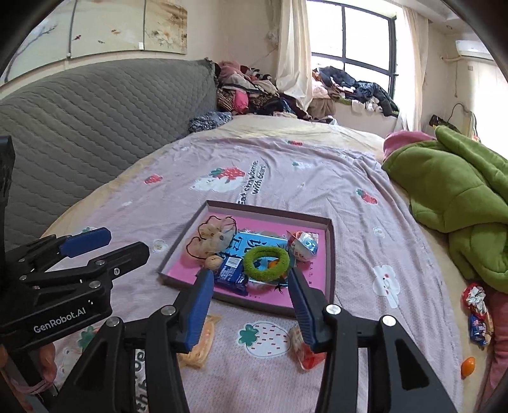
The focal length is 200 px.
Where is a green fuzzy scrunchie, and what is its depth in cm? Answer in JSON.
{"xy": [270, 274], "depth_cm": 28.4}
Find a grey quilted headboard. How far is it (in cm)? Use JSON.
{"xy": [110, 126], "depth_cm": 62.0}
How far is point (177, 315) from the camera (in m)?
0.074
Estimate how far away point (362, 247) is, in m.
0.378
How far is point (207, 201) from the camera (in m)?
0.467
